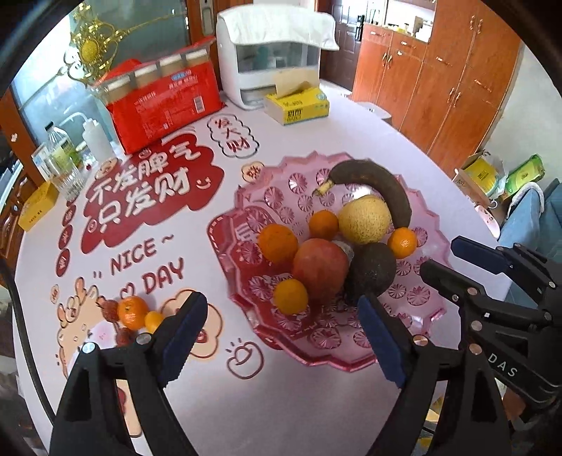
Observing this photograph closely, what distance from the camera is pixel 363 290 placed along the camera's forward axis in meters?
0.216

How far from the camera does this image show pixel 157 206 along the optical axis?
0.330 meters

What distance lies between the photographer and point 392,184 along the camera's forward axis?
0.831ft

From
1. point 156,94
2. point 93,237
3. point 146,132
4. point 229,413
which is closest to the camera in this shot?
point 229,413

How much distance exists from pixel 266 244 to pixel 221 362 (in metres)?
0.148

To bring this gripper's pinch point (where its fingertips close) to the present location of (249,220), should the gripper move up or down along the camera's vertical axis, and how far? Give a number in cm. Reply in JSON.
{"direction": "up", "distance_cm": 5.6}

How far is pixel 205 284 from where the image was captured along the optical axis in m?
0.263

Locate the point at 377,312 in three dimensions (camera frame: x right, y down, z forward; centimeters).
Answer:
(4.7, 3.5, 9.2)

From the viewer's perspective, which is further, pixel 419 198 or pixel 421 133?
pixel 421 133

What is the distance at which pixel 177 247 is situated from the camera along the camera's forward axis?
0.291 meters

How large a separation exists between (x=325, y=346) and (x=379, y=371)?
106mm

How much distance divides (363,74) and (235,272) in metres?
2.304

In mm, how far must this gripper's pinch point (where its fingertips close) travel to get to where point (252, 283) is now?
84

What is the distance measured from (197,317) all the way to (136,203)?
0.343m

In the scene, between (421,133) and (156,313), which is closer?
(156,313)

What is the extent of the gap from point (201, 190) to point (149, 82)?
31.6 centimetres

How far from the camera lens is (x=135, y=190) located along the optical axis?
353 mm

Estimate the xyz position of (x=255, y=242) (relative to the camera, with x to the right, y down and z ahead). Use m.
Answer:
(-0.028, 0.005, 0.247)

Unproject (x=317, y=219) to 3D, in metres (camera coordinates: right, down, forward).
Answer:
(0.049, -0.024, 0.272)

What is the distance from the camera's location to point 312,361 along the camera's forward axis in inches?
6.11

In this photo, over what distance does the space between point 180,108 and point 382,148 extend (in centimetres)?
49.0

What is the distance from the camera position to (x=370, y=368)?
0.683 ft

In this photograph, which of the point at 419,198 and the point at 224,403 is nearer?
the point at 224,403

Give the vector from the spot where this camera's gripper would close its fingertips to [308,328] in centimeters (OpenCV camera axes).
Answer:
(2.9, 5.6, 7.0)

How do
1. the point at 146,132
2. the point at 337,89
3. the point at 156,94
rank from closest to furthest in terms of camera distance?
the point at 156,94
the point at 146,132
the point at 337,89

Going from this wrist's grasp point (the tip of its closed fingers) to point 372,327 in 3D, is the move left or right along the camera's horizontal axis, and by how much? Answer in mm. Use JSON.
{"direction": "right", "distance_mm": 45}

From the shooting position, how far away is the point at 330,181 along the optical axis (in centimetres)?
28.8
